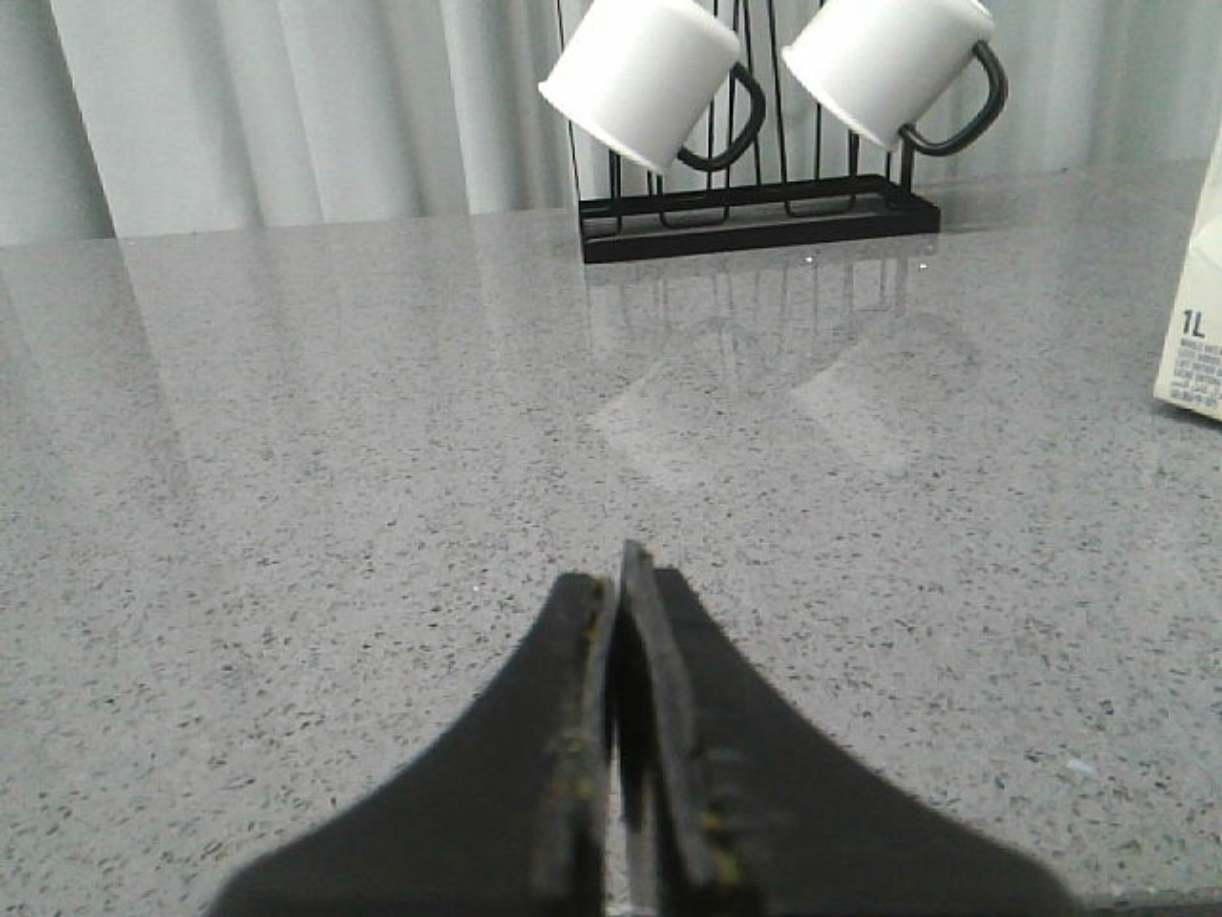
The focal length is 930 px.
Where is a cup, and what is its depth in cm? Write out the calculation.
Location: (875, 62)
Edges: (797, 78), (1005, 78)
Size in the image = 1005 - 797 = 208 px
Physical size ≈ 11.5 cm
Depth = focal length × physical size / size in the image = 930 × 11.5 / 208 = 51.4 cm
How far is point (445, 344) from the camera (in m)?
0.472
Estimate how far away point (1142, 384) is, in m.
0.368
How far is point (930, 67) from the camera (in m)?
0.525
